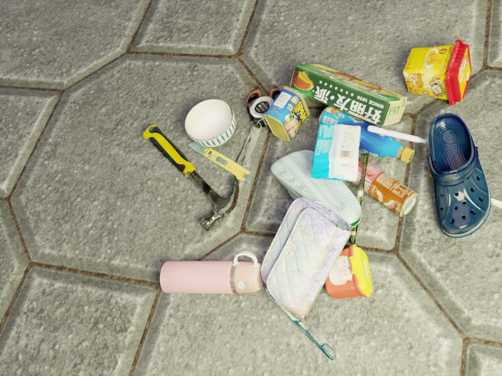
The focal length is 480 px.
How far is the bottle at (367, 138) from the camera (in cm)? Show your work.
Edge pixels: (323, 110), (409, 162)
Actual size across the view ≈ 21.8 cm
Size in pixels = √((409 − 323)² + (162 − 110)²) = 100 px
Depth = focal length × actual size / size in pixels = 480 × 21.8 / 100 = 104.6 cm
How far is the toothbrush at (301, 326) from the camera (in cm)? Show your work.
Edge pixels: (265, 288), (334, 357)
Actual size across the view ≈ 18.7 cm
Size in pixels = √((334 − 265)² + (357 − 288)²) = 98 px
Depth = focal length × actual size / size in pixels = 480 × 18.7 / 98 = 91.6 cm
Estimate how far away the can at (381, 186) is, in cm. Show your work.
Edge pixels: (357, 169), (412, 207)
Actual size across the view ≈ 13.8 cm
Size in pixels = √((412 − 357)² + (207 − 169)²) = 67 px
Depth = focal length × actual size / size in pixels = 480 × 13.8 / 67 = 98.9 cm
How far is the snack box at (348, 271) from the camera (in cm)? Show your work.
Edge pixels: (350, 245), (350, 297)
Actual size across the view ≈ 10.0 cm
Size in pixels = 297 − 245 = 52 px
Depth = focal length × actual size / size in pixels = 480 × 10.0 / 52 = 92.3 cm
